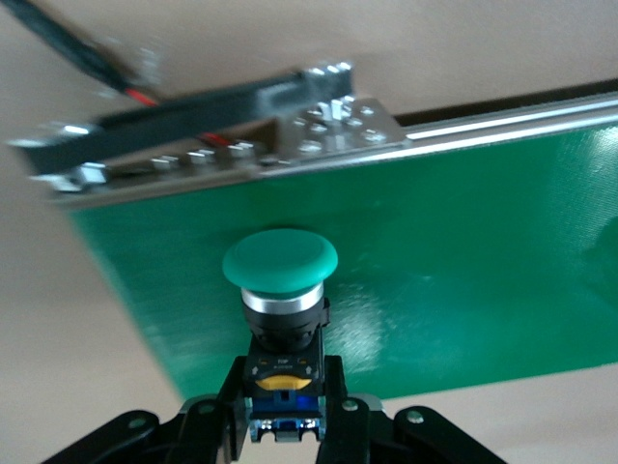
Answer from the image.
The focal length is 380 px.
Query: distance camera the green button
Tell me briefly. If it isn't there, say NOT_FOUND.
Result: Its depth is about 128 mm.
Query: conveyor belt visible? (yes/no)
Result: Yes
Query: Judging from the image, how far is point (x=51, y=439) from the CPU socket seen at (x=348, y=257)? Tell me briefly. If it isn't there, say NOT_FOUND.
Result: NOT_FOUND
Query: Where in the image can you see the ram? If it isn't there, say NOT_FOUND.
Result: NOT_FOUND
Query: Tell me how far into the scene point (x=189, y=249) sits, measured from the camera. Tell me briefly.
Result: Estimated at 152 mm.
